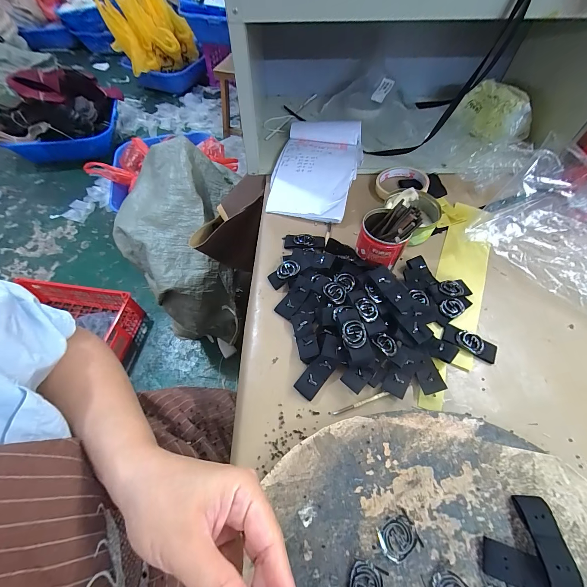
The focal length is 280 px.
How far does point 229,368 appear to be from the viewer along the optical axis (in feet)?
3.44

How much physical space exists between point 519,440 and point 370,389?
152mm

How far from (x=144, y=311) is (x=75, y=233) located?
747mm

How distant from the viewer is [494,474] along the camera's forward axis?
10.65 inches

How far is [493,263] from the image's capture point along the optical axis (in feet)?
1.40

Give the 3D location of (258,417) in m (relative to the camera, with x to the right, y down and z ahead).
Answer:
(-0.038, 0.134, 0.307)

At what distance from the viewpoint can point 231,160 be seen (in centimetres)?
147.1

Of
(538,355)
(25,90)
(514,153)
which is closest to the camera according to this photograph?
(538,355)

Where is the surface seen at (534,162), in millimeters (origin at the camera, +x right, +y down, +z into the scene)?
(392, -213, 458)

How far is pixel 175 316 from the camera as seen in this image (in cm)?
89.1

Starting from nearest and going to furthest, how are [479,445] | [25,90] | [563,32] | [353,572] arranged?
[353,572] < [479,445] < [563,32] < [25,90]

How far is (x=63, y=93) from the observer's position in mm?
1898

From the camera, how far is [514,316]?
0.38 metres

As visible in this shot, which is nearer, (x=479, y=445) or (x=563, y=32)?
(x=479, y=445)

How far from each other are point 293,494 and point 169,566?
0.425 ft

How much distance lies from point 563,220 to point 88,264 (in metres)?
1.70

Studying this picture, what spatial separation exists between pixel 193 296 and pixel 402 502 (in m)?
0.70

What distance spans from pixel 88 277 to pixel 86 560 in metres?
1.45

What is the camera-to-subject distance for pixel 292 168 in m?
0.52

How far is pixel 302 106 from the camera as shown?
27.03 inches

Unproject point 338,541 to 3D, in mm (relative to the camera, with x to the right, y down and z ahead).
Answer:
(39, 213, 243)

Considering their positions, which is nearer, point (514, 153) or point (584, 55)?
point (514, 153)

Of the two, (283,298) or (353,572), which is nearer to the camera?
(353,572)
